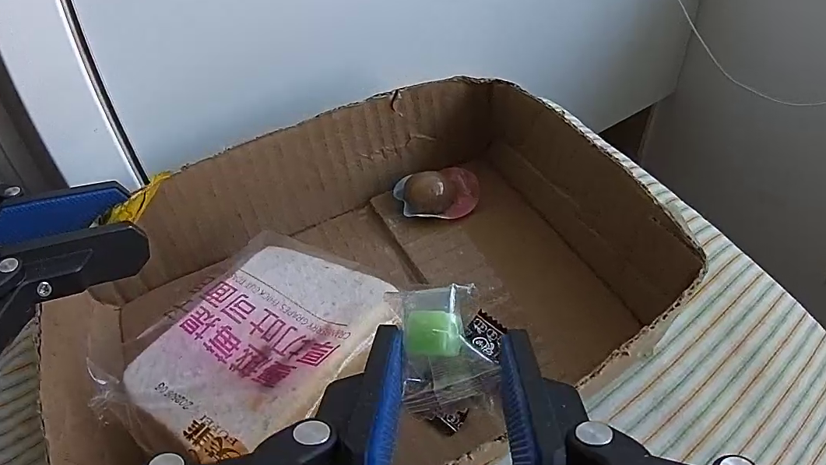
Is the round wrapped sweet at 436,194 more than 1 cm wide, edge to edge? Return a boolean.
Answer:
True
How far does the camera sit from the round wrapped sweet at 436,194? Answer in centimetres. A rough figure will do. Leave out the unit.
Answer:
25
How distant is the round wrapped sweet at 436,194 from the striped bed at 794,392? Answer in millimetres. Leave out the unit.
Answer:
217
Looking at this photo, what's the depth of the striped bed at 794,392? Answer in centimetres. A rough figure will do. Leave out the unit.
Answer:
18
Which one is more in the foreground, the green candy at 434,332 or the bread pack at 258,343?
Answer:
green candy
